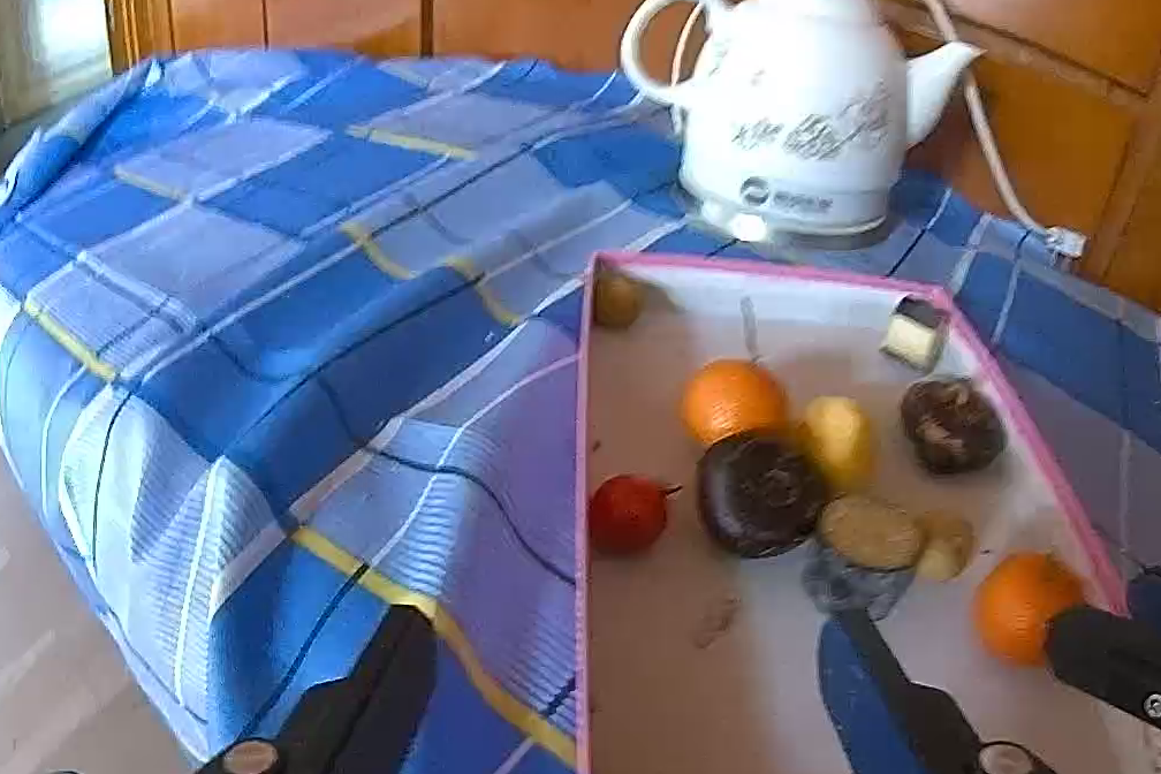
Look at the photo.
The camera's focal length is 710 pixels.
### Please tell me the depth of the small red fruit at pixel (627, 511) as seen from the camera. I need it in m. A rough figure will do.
0.23 m

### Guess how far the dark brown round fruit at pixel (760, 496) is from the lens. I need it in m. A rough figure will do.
0.23 m

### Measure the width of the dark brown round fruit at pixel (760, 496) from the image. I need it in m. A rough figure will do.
0.04 m

